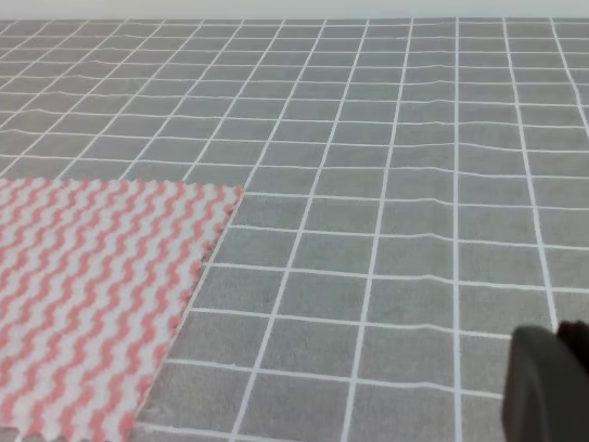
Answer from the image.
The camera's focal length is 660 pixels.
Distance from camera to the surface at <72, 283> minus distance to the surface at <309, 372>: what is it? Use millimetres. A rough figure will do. About 70 mm further away.
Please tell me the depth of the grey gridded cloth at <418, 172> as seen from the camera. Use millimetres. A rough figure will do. About 457 mm.
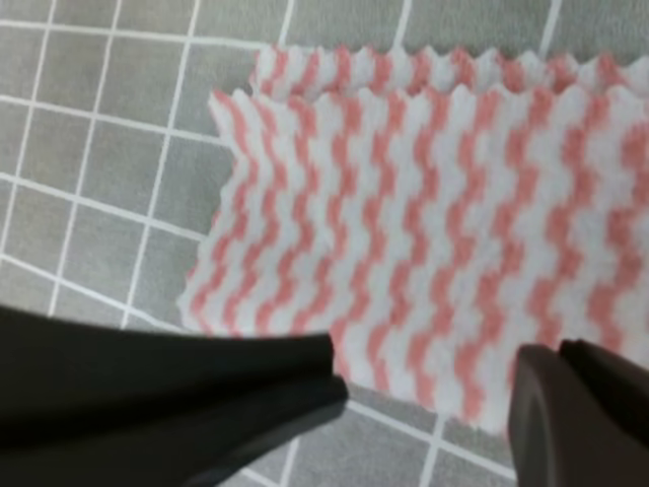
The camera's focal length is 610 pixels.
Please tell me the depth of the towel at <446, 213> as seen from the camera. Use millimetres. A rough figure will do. About 194 mm.
